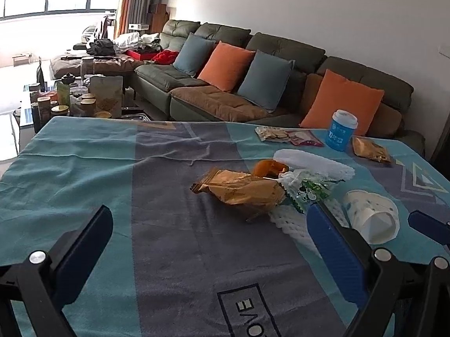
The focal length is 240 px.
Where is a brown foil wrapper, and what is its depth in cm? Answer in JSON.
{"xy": [256, 195], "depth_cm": 25.2}
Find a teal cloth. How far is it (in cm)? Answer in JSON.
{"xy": [77, 167], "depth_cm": 28.2}
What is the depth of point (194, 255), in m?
0.204
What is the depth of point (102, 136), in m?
0.365
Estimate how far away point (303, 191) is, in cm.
26.9
